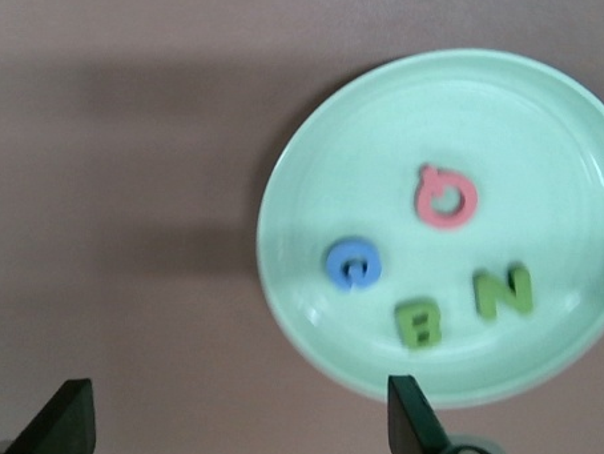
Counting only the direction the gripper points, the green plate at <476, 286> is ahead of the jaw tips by 12.6 cm.
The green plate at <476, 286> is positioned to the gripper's right.
